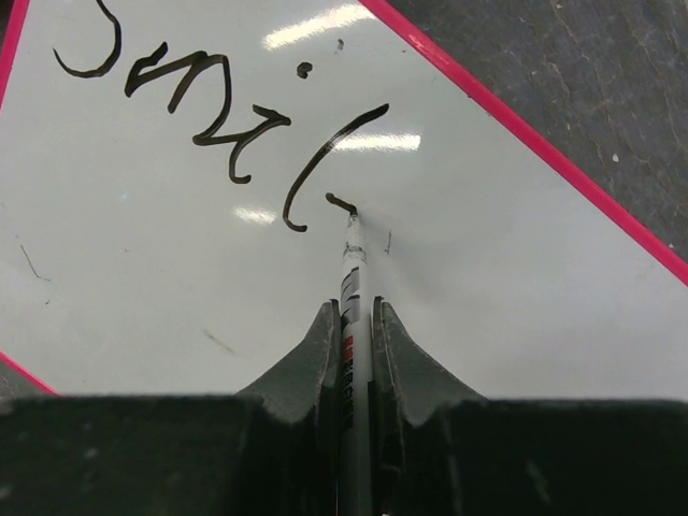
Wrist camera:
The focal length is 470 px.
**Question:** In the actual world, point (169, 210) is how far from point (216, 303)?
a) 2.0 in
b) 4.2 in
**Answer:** a) 2.0 in

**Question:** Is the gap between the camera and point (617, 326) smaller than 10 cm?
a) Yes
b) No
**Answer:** b) No

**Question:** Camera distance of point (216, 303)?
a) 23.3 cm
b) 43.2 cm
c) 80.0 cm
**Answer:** a) 23.3 cm

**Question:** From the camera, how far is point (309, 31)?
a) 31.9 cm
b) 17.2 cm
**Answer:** b) 17.2 cm

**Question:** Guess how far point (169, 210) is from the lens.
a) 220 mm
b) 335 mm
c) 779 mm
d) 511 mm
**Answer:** a) 220 mm

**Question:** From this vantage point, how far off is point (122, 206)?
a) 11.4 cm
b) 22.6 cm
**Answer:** b) 22.6 cm

